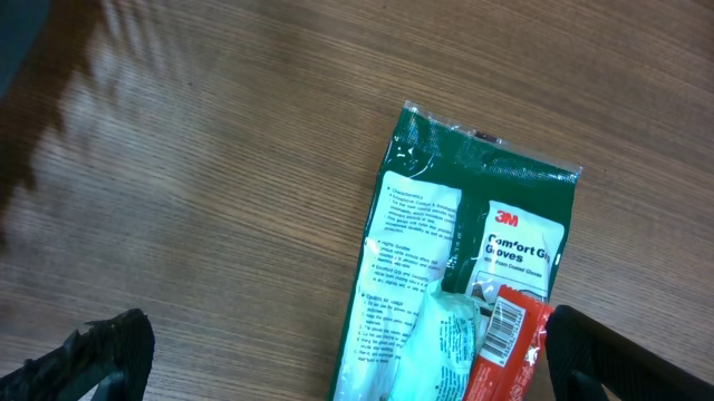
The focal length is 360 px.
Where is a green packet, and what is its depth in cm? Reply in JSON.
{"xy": [466, 227], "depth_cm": 22.9}
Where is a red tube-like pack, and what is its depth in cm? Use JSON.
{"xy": [514, 345], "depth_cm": 18.7}
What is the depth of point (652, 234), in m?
0.270
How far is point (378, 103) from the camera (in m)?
0.246
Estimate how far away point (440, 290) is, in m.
0.218
